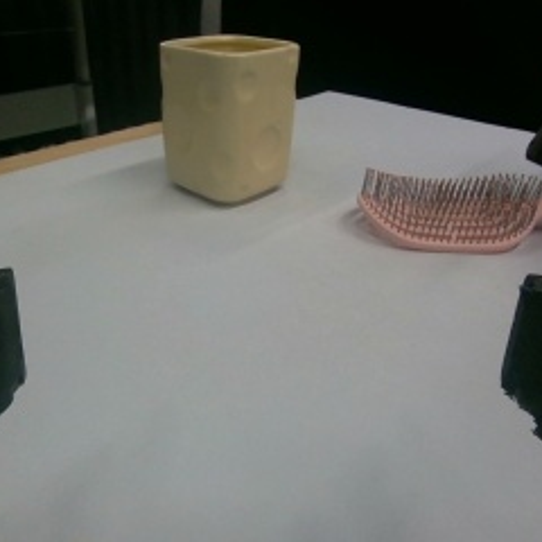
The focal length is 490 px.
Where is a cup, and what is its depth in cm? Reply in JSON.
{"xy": [229, 73], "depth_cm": 32.0}
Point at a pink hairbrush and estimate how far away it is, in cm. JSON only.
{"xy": [475, 213], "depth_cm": 33.7}
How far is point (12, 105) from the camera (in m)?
1.688
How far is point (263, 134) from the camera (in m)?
0.357
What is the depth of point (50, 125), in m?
1.815
